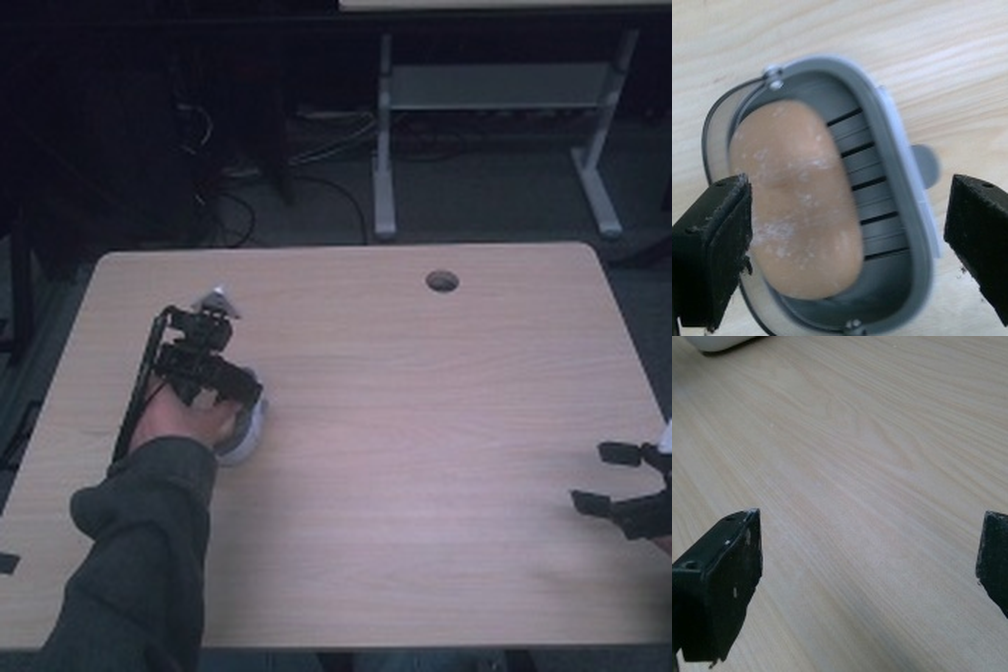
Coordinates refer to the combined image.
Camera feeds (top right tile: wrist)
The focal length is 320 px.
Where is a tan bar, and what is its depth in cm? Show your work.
Location: (797, 198)
Edge pixels: (773, 103), (819, 298)
Size in pixels = sqrt((819 - 773)**2 + (298 - 103)**2) = 200 px
Actual size ~ 9.5 cm
Distance from the camera = focal length * actual size / size in pixels = 320 * 9.5 / 200 = 15.2 cm
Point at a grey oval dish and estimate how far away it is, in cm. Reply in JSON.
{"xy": [892, 169], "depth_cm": 13.5}
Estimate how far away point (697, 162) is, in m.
0.196
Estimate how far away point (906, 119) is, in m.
0.198
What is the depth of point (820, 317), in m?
0.159
